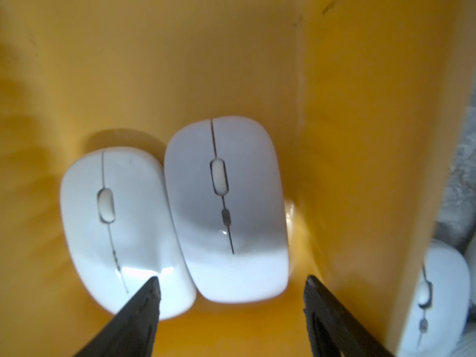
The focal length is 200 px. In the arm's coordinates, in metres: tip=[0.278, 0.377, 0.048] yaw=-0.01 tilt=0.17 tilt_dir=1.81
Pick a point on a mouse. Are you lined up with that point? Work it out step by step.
Mouse: pixel (223, 185)
Where the gripper would land: (235, 276)
Error right in the picture ~ -0.006 m
Error up in the picture ~ 0.045 m
Picture right, in the arm's axes = (cos(yaw), sin(yaw)) = (cos(-0.01), sin(-0.01)) = (1.000, -0.010)
Picture up, in the arm's axes = (-sin(yaw), cos(yaw)) = (0.010, 1.000)
Move = error right * picture right + error up * picture up = -0.006 * (1.000, -0.010) + 0.045 * (0.010, 1.000) = (-0.006, 0.045) m
New position = tip + move = (0.278, 0.377) + (-0.006, 0.045) = (0.272, 0.422) m
Distance to move = sqrt((-0.006)**2 + 0.045**2) = 0.045 m
Lined up (within 0.02 m)? 0.045 >= 0.02, so no
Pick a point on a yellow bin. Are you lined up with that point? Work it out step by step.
Yellow bin: pixel (83, 76)
Where the gripper would land: (235, 276)
Error right in the picture ~ -0.081 m
Error up in the picture ~ 0.090 m
Picture right, in the arm's axes = (cos(yaw), sin(yaw)) = (cos(-0.01), sin(-0.01)) = (1.000, -0.010)
Picture up, in the arm's axes = (-sin(yaw), cos(yaw)) = (0.010, 1.000)
Move = error right * picture right + error up * picture up = -0.081 * (1.000, -0.010) + 0.090 * (0.010, 1.000) = (-0.080, 0.091) m
New position = tip + move = (0.278, 0.377) + (-0.080, 0.091) = (0.198, 0.468) m
Distance to move = sqrt((-0.080)**2 + 0.091**2) = 0.121 m
Lined up (within 0.02 m)? 0.121 >= 0.02, so no
